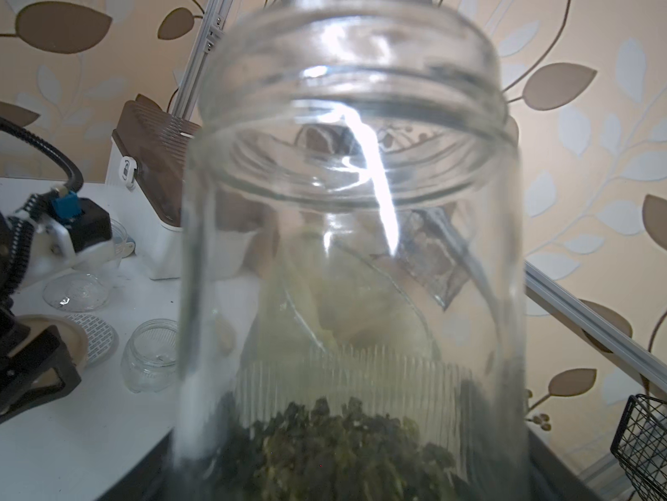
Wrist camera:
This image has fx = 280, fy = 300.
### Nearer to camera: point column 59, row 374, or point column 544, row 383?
point column 59, row 374

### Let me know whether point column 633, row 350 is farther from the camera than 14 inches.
yep

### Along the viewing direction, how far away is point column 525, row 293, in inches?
20 inches

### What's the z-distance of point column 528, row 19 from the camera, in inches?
18 inches

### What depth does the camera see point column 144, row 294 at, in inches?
21 inches

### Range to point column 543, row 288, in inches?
19 inches

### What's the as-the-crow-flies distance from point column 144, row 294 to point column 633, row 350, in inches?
34 inches

